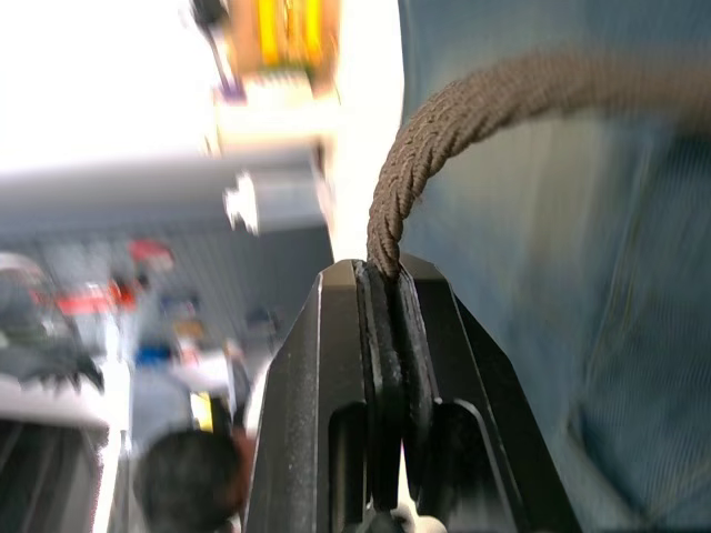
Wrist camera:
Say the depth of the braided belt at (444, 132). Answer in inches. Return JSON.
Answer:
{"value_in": 2.7}
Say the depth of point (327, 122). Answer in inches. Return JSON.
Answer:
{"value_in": 23.3}
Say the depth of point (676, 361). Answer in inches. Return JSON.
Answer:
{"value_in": 5.1}
